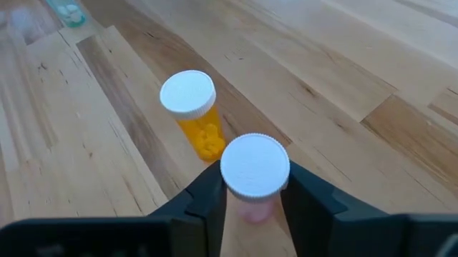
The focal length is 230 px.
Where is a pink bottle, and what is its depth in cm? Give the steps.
Pixel: (255, 175)
Opposite edges: (228, 189), (289, 162)
Size in pixels = sqrt((289 - 228)^2 + (189 - 162)^2) = 67 px
Actual size ≈ 2.4 cm
Depth = focal length * actual size / size in pixels = 230 * 2.4 / 67 = 8.2 cm
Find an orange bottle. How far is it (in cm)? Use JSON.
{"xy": [192, 107], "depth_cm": 10.4}
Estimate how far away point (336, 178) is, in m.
0.142
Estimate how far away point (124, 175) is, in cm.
15.8
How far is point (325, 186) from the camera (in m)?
0.076
